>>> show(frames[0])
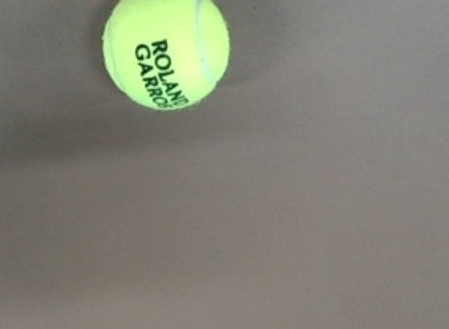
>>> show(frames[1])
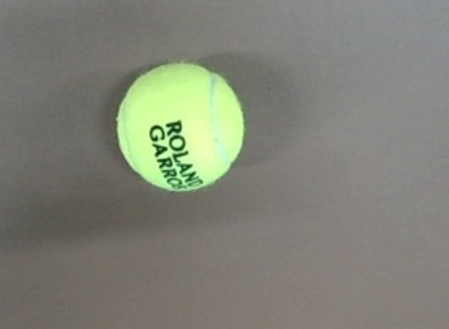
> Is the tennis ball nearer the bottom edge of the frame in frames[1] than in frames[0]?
yes
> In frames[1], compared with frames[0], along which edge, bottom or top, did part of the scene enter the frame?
top
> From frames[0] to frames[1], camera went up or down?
up
